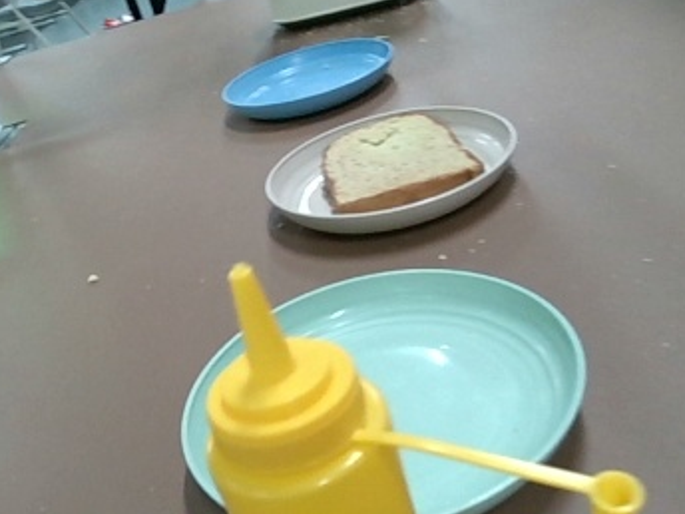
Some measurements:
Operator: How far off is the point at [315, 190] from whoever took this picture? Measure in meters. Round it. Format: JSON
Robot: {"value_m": 0.64}
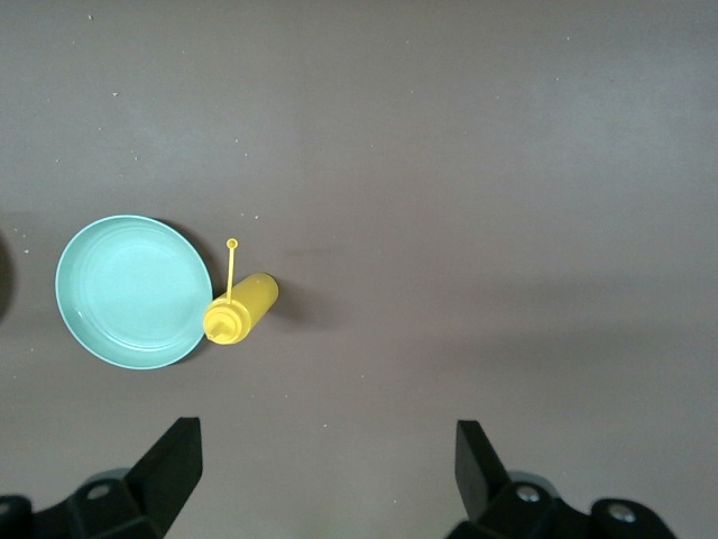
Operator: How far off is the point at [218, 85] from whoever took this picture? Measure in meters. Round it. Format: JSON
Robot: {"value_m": 0.52}
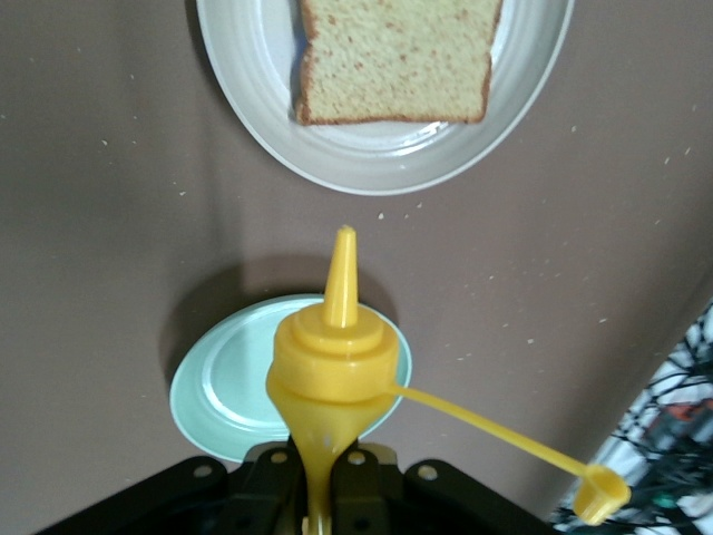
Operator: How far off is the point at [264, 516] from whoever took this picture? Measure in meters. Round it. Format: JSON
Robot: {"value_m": 0.09}
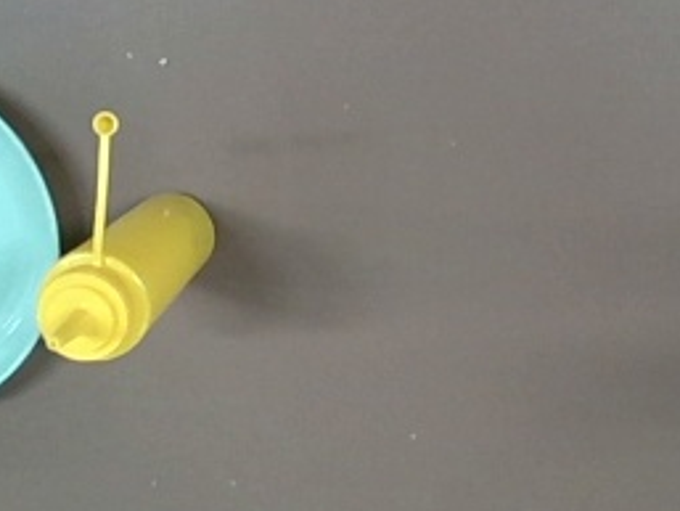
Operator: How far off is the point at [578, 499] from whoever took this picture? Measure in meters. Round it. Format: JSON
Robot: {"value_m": 0.59}
